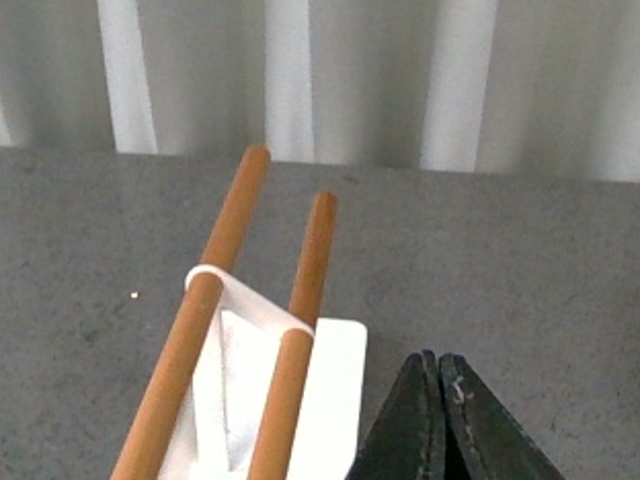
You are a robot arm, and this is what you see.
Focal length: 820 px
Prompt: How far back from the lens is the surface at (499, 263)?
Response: 61.0 centimetres

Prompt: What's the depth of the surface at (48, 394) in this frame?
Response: 49.1 centimetres

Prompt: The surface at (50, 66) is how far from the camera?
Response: 73.3 centimetres

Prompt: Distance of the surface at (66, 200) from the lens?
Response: 68.0 centimetres

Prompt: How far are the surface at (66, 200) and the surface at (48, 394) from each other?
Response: 23.2 centimetres

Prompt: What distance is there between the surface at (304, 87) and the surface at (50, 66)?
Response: 23.4 centimetres

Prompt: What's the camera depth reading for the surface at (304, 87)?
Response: 69.0 centimetres

